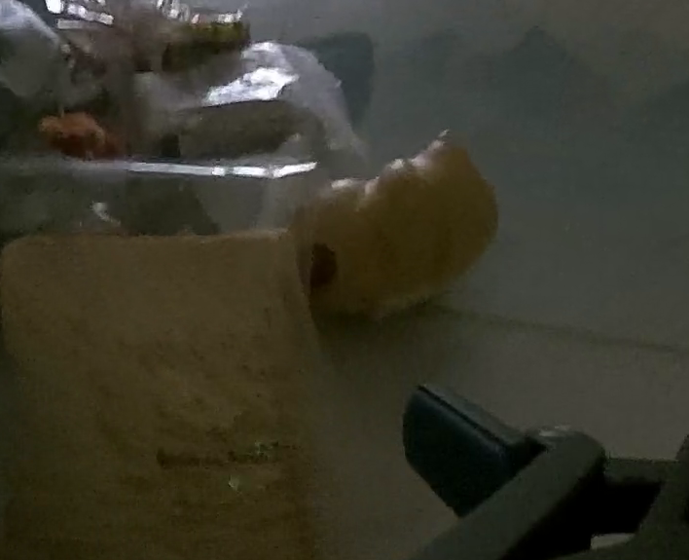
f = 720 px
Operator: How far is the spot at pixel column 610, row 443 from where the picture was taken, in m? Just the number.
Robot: 0.245
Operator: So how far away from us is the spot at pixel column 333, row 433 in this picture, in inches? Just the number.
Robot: 9.0
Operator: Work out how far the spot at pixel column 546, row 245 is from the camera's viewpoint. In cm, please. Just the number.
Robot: 30.0
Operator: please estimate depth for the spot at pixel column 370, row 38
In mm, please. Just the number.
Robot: 376
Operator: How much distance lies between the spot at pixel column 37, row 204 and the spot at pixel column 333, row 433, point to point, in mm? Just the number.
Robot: 124
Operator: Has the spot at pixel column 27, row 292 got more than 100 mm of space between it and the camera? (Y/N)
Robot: Y
